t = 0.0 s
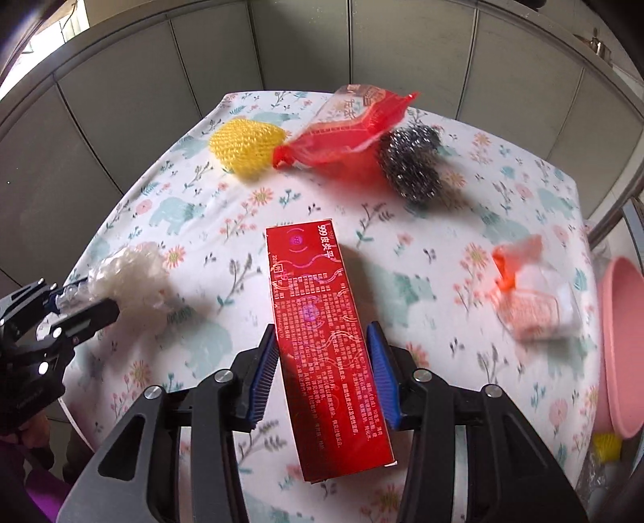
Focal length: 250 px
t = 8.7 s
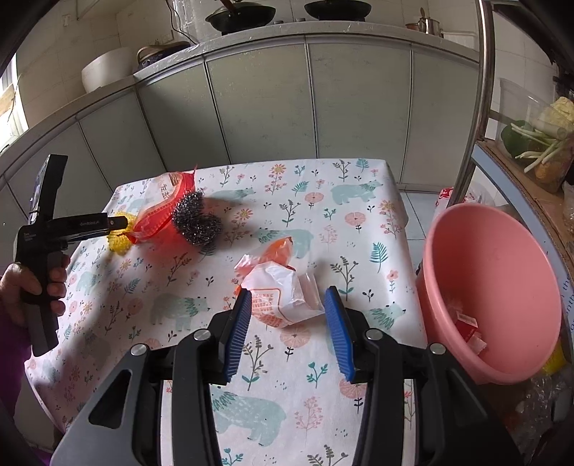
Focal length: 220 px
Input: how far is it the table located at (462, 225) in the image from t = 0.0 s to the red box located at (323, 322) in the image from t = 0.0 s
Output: about 14 cm
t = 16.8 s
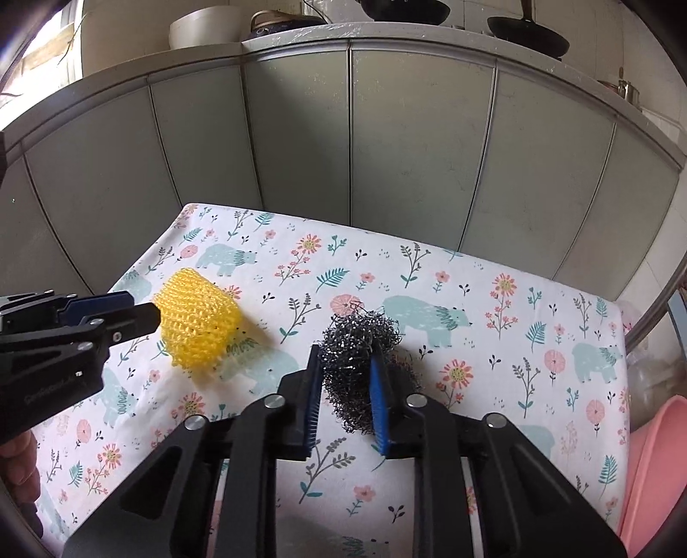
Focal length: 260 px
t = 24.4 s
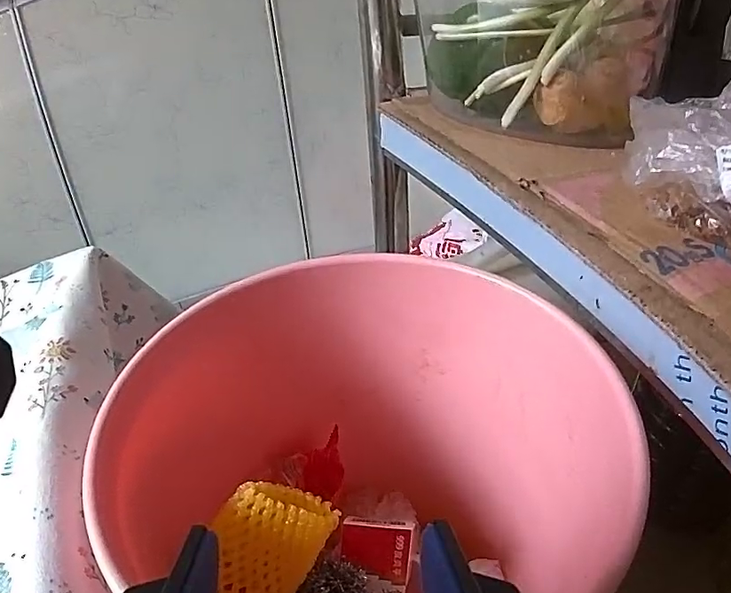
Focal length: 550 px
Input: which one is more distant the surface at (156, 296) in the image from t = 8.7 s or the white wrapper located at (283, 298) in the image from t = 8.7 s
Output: the surface at (156, 296) in the image from t = 8.7 s
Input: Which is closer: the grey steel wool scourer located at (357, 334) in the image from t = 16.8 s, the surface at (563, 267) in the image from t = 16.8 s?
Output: the grey steel wool scourer located at (357, 334) in the image from t = 16.8 s
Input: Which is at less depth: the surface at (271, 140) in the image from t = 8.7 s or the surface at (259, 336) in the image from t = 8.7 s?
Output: the surface at (259, 336) in the image from t = 8.7 s
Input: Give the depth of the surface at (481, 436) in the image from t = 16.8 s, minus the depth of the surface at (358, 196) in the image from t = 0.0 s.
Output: -13 cm
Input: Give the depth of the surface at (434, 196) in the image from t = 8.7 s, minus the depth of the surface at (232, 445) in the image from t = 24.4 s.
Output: 64 cm
